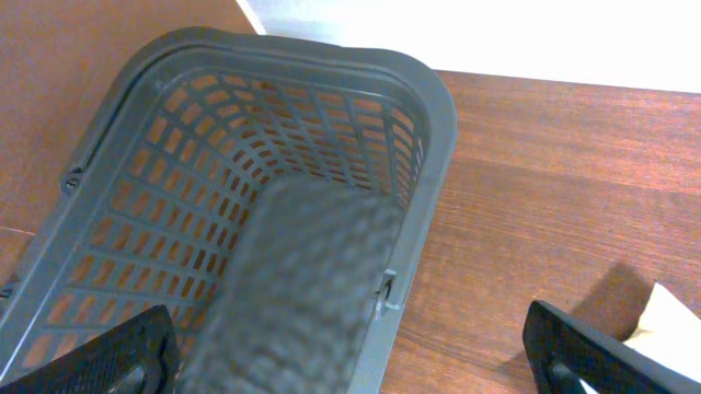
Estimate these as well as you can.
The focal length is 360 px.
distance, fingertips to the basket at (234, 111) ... 38.0 centimeters.
